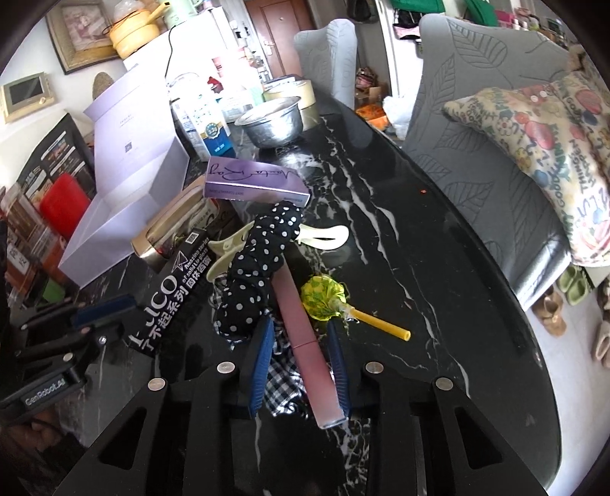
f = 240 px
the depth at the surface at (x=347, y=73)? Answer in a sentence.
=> Measured from the camera, the surface at (x=347, y=73) is 43.7 centimeters away.
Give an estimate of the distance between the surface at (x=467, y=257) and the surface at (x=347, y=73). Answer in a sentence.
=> The surface at (x=467, y=257) and the surface at (x=347, y=73) sit about 55.0 centimeters from each other.
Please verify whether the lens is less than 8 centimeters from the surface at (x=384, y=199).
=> no
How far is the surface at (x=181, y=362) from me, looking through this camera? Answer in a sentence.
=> The estimated depth of the surface at (x=181, y=362) from the camera is 14.8 centimeters.
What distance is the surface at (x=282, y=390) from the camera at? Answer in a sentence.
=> The surface at (x=282, y=390) sits 10.6 centimeters from the camera.
